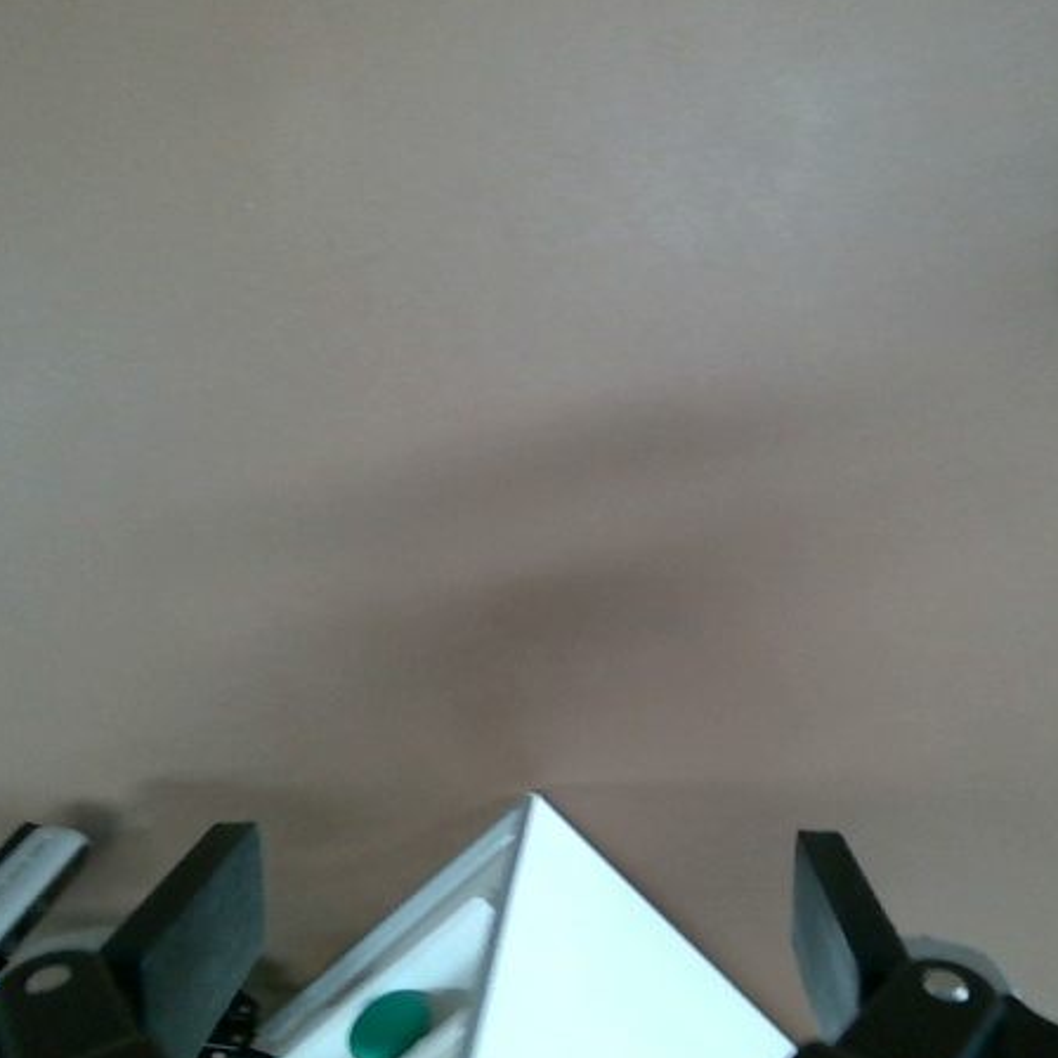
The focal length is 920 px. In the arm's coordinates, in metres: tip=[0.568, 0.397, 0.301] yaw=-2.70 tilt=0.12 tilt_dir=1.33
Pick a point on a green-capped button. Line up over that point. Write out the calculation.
Green-capped button: at (393, 1023)
Spot straight below the gripper: (615, 512)
Error right in the image ≈ -0.112 m
Error up in the image ≈ -0.256 m
Image right, in the arm's axes = (cos(yaw), sin(yaw)) = (cos(-2.70), sin(-2.70)) = (-0.904, -0.427)
Image up, in the arm's axes = (-sin(yaw), cos(yaw)) = (0.427, -0.904)
Move = error right × image right + error up × image up = -0.112 × (-0.904, -0.427) + (-0.256) × (0.427, -0.904) = (-0.008, 0.279) m
Goal = tip + move = (0.568, 0.397) + (-0.008, 0.279) = (0.560, 0.676) m
Distance to move = √((-0.008)² + 0.279²) = 0.279 m
Already lined up (within 0.02 m)? 0.279 ≥ 0.02, so no
